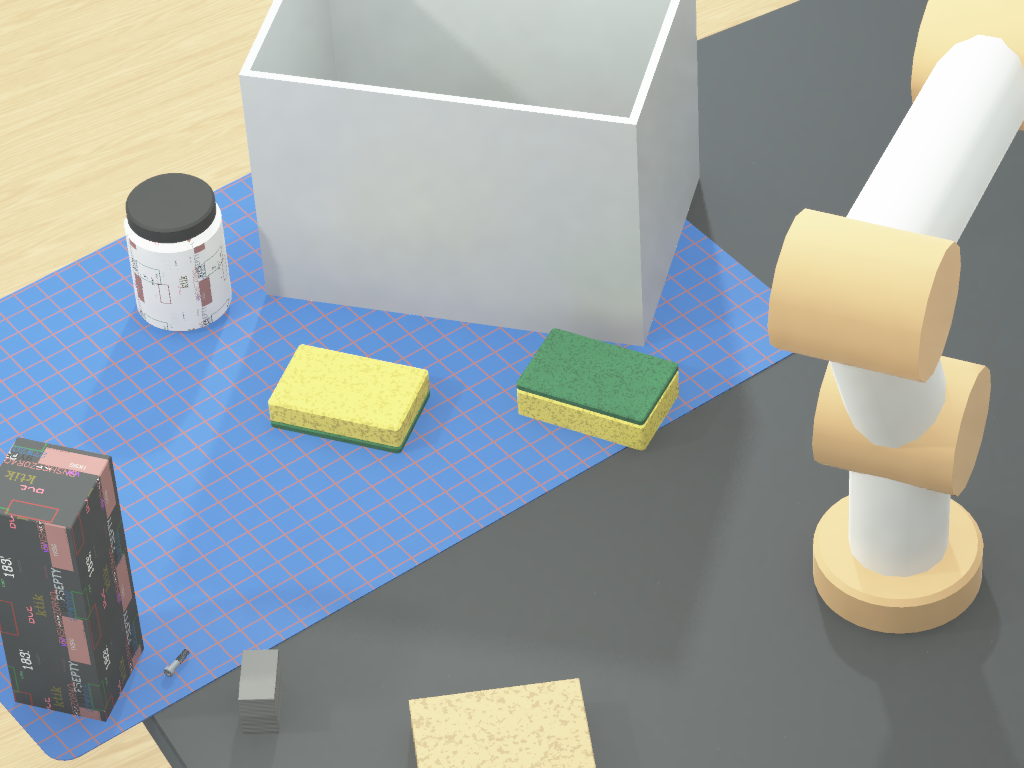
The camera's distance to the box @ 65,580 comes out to 2.60 m.
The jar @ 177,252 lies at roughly 2.92 m from the camera.
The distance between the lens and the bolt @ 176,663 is 2.73 m.
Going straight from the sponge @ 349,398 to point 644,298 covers 0.24 m.
